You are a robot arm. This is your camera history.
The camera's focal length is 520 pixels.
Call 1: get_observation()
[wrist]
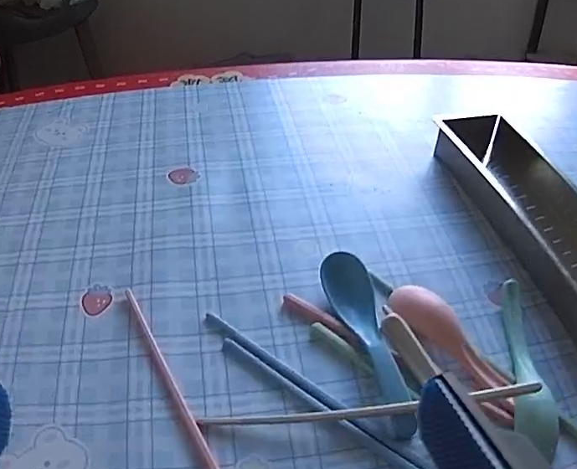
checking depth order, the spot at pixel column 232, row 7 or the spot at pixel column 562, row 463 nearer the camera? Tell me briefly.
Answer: the spot at pixel column 562, row 463
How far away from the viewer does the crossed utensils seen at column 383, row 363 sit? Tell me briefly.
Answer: Somewhere near 0.330 m.
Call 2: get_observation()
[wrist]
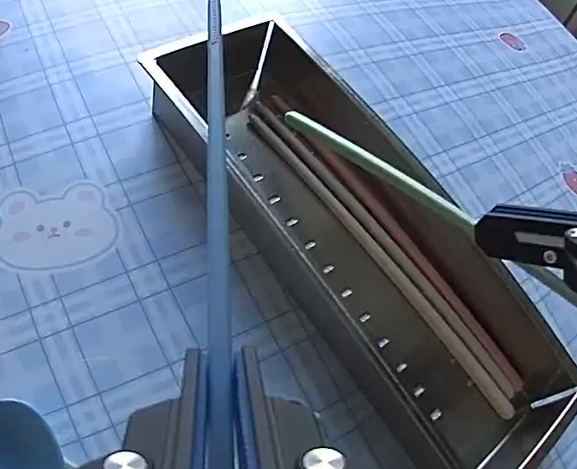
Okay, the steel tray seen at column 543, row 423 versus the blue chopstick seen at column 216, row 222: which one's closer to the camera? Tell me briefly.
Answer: The blue chopstick.
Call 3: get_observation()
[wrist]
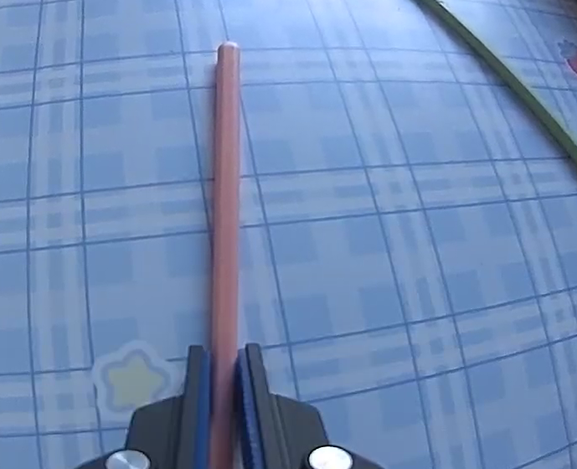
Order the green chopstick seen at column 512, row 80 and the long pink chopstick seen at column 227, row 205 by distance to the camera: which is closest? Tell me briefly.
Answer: the long pink chopstick
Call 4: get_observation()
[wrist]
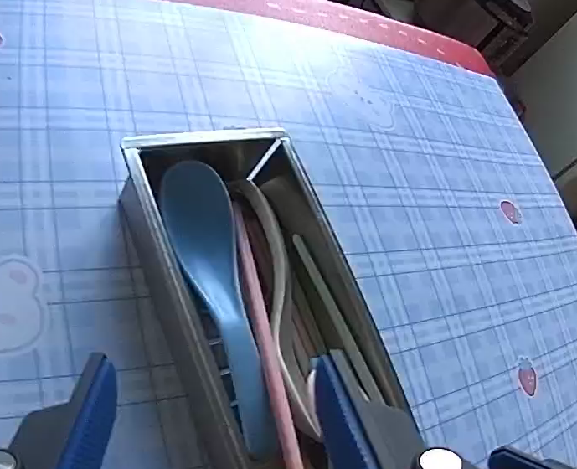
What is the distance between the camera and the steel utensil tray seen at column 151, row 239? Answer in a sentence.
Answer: I'd say 0.230 m.
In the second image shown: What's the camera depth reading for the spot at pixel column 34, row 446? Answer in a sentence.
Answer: It's 0.179 m away.
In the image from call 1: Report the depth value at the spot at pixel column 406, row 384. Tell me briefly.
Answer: About 0.334 m.
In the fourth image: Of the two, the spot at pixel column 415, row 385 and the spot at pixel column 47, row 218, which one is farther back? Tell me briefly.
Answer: Looks like the spot at pixel column 415, row 385.
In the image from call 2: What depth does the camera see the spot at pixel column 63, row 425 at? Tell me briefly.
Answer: Roughly 0.200 m.
